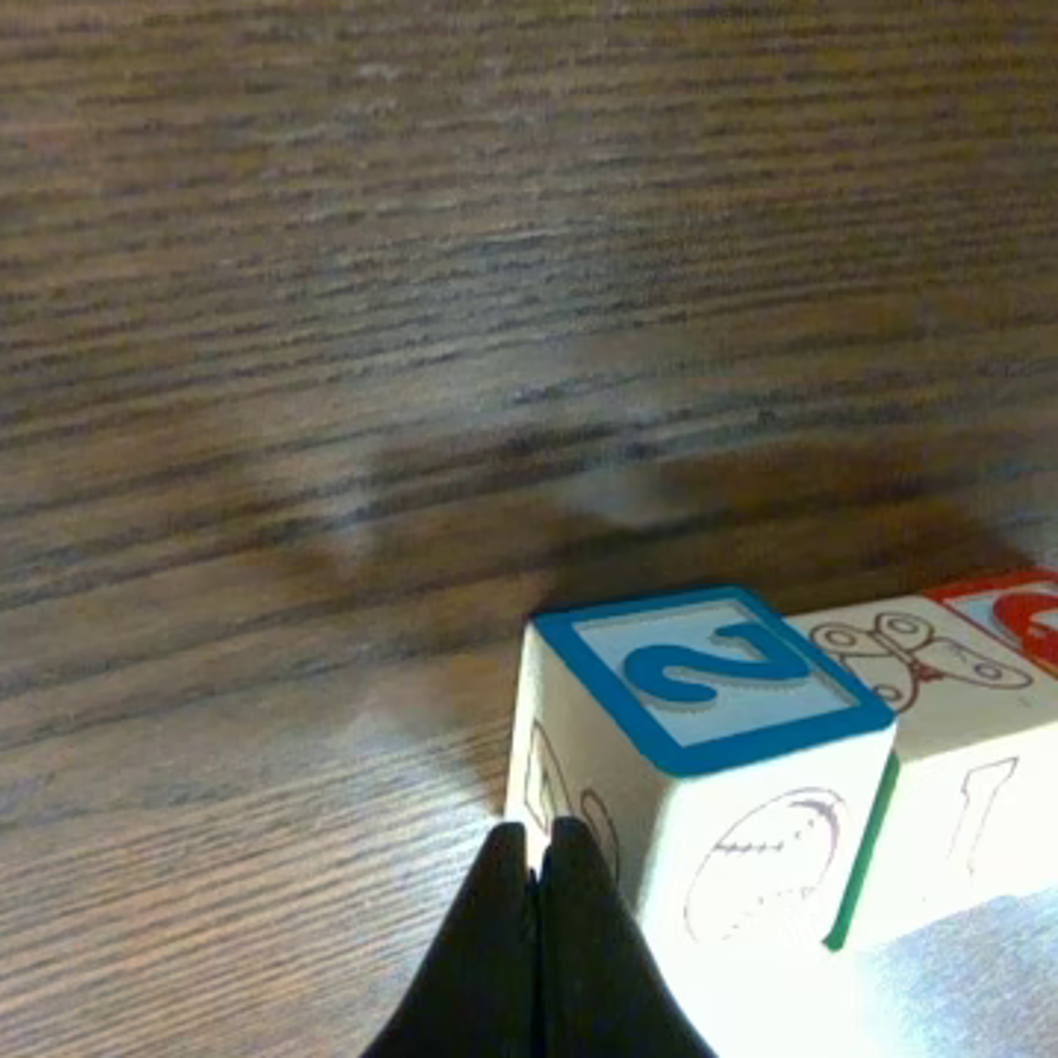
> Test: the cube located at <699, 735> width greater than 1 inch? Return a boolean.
True
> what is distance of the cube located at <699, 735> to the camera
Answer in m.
Estimated at 0.092 meters.
